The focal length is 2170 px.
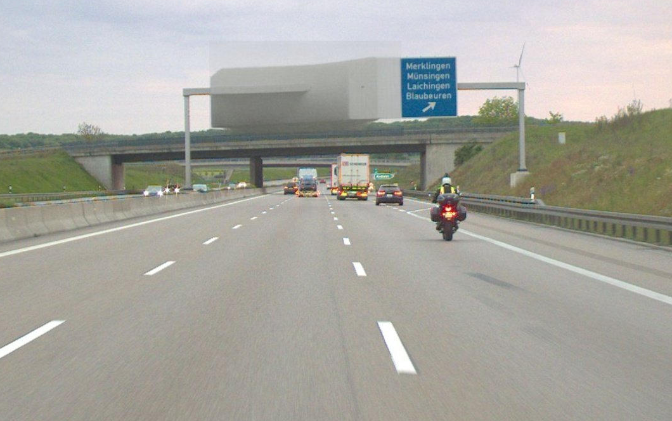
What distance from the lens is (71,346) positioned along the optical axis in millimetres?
19548

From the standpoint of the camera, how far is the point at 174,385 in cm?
1601

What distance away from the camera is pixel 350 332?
21633 millimetres

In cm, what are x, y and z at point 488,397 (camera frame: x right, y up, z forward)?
(107, -130, 1521)

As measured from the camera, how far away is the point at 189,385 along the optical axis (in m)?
16.0

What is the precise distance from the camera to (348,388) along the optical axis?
1603cm

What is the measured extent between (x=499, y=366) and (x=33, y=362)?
12.6 ft

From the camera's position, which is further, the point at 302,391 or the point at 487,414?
the point at 302,391

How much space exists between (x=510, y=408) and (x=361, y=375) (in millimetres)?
2576

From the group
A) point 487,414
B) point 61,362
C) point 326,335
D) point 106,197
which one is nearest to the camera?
point 487,414

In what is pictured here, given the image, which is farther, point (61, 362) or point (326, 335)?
point (326, 335)

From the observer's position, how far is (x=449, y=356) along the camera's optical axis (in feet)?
61.5

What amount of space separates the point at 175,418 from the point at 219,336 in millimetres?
7079

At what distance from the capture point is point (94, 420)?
13.7 meters

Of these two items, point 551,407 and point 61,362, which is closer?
point 551,407

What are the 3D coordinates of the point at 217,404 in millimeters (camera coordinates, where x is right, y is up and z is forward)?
(-803, -1302, 14730)

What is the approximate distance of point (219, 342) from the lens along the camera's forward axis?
65.5 feet

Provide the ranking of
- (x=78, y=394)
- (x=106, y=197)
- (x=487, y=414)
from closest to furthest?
(x=487, y=414) → (x=78, y=394) → (x=106, y=197)

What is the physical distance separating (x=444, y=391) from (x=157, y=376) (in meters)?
2.38

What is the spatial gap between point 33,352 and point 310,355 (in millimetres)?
2395

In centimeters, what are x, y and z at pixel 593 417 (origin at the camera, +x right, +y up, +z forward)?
(166, -133, 1404)

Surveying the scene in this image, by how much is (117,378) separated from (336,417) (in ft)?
9.94

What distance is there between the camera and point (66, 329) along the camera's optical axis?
21570mm
